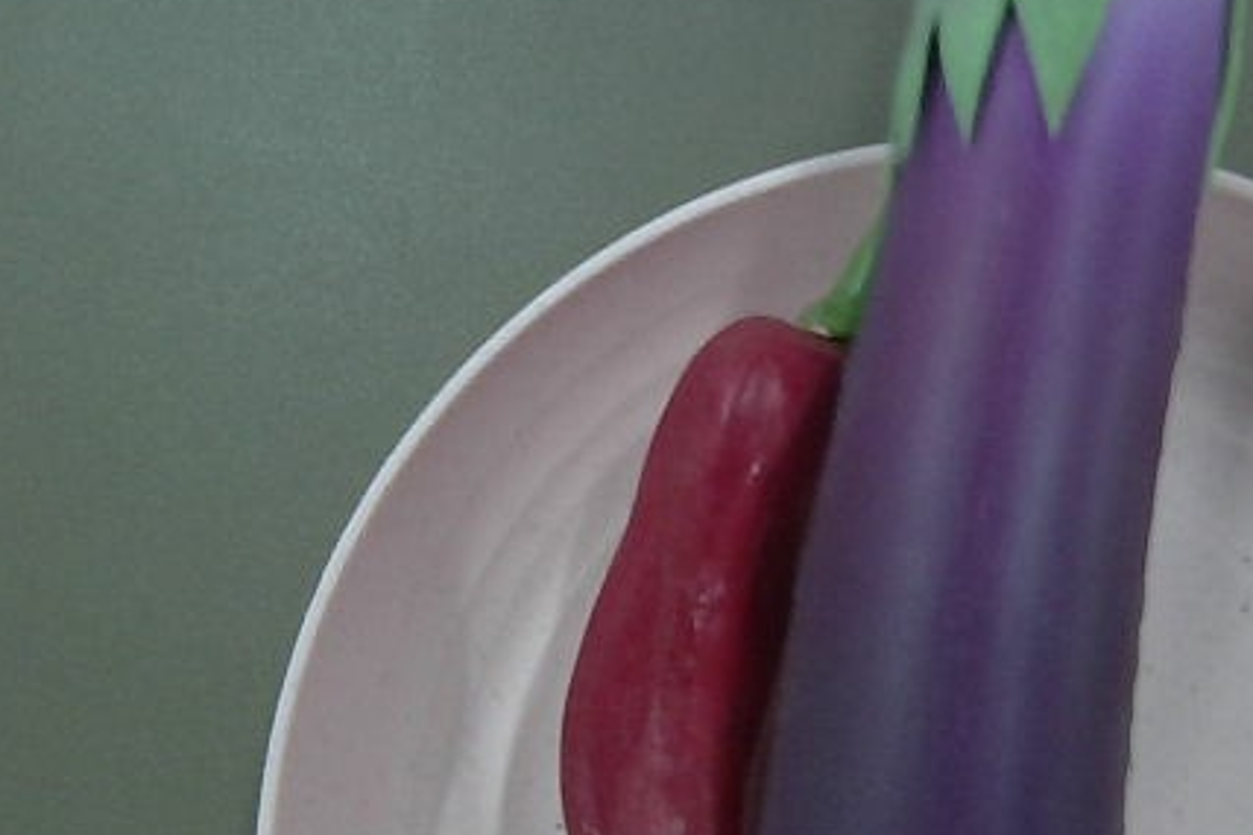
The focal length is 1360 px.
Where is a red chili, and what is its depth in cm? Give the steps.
Pixel: (674, 672)
Edge pixels: (563, 755), (749, 777)
Size in the image = √((749 - 563)² + (777 - 755)²) = 187 px
Real size ≈ 2.6 cm
Distance = focal length · real size / size in the image = 1360 · 2.6 / 187 = 18.9 cm
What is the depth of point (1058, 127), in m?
0.150
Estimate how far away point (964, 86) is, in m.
0.155
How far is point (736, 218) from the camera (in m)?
0.204
